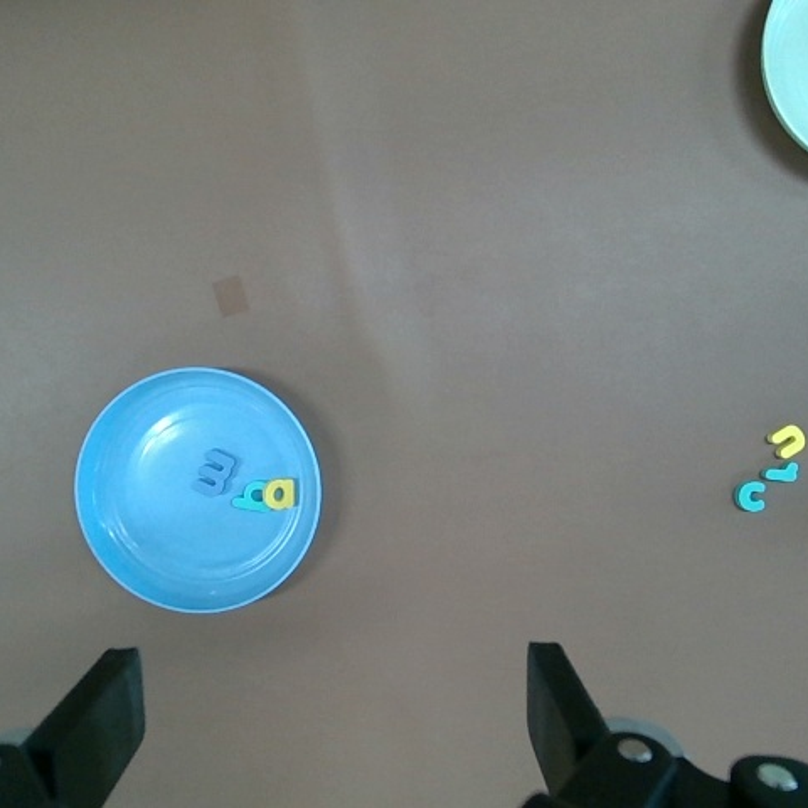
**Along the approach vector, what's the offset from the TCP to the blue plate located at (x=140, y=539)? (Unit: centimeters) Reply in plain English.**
The approach depth from the fingertips to the blue plate located at (x=140, y=539) is about 37.1 cm.

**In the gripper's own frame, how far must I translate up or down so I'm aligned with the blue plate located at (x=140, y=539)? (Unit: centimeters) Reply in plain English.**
For the arm to point straight at the blue plate located at (x=140, y=539), its up/down shift in the end effector's frame is 7.7 cm down.

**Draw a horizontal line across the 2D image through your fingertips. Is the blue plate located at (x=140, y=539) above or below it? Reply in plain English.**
The blue plate located at (x=140, y=539) appears above the fingertips in the 2D image.

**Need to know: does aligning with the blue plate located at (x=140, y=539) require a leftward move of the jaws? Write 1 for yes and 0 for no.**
1

